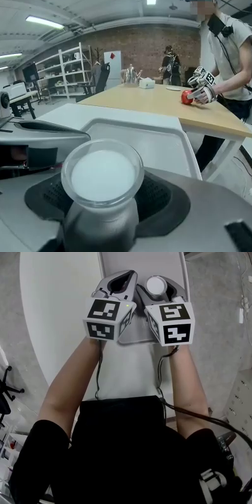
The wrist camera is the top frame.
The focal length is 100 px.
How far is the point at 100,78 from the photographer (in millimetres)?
1786

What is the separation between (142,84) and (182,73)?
285.9 centimetres

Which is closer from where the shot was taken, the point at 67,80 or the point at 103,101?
the point at 103,101

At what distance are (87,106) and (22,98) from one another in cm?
174.6

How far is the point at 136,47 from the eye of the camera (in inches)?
103.96

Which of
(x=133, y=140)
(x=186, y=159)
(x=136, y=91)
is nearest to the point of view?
(x=186, y=159)

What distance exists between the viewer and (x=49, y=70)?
9.981 ft

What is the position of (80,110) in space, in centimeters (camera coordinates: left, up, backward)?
(21.2, 7.2, -41.6)

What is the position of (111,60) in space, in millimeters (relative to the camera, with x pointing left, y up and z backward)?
(346, 1951, -2490)

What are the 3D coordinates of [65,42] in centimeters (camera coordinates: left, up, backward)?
(235.1, 355.3, -264.9)

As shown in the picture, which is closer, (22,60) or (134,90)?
(134,90)

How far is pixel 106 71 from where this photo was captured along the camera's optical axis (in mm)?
1598

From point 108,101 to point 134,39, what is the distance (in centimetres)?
332.9

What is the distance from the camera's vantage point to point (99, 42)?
2661 mm

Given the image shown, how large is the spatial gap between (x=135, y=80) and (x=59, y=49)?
4.530m

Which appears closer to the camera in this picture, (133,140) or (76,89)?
(133,140)

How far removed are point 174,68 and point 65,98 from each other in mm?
3988

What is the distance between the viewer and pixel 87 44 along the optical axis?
271.0 cm

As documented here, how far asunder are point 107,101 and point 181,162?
1.594ft

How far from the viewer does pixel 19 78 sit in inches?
133.84

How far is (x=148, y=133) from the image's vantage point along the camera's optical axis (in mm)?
257

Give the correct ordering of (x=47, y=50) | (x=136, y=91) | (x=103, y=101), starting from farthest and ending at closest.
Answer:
1. (x=47, y=50)
2. (x=136, y=91)
3. (x=103, y=101)

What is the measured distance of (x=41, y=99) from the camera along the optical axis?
3.146 meters
